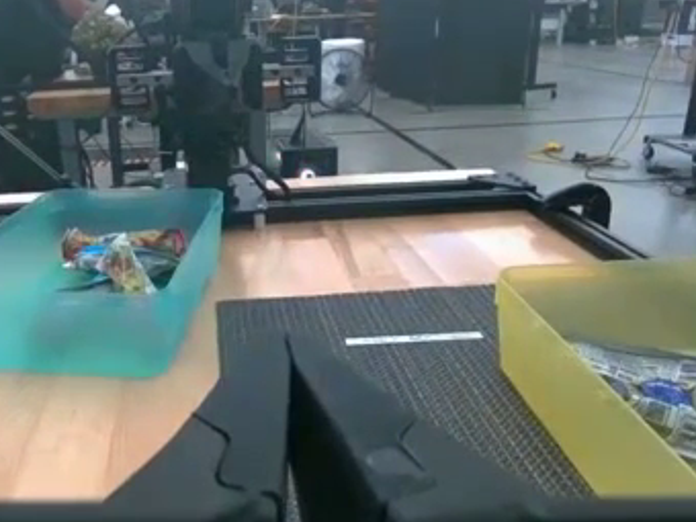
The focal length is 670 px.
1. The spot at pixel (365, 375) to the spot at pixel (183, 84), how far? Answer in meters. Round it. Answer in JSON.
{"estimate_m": 0.53}
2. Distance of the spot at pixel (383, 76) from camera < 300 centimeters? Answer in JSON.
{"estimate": false}
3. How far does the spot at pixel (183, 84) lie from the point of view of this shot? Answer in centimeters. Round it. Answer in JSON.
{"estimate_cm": 57}
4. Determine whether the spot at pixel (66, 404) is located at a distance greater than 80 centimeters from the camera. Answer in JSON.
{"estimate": false}
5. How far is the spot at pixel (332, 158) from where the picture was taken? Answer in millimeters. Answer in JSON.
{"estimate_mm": 2885}
